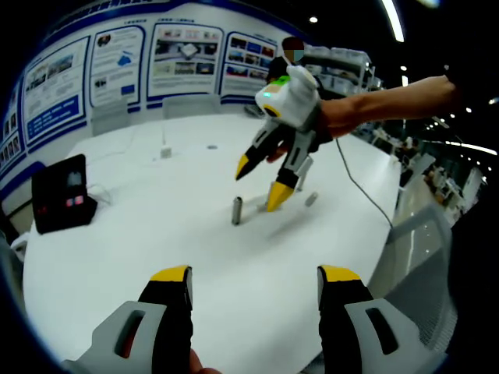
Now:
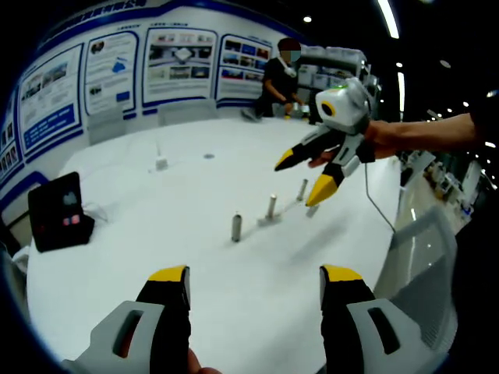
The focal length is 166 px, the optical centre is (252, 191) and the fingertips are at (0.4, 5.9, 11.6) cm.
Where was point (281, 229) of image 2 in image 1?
[280, 215]
